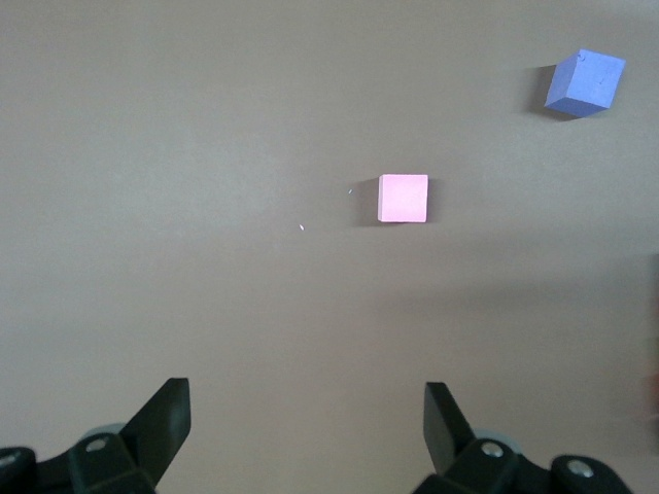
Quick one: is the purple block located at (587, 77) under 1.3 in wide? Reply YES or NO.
NO.
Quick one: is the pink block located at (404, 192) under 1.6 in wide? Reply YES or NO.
NO.
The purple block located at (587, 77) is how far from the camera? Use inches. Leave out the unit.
20.1
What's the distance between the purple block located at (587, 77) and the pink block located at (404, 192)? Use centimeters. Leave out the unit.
27.6
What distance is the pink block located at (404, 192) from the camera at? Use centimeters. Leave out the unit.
53.1
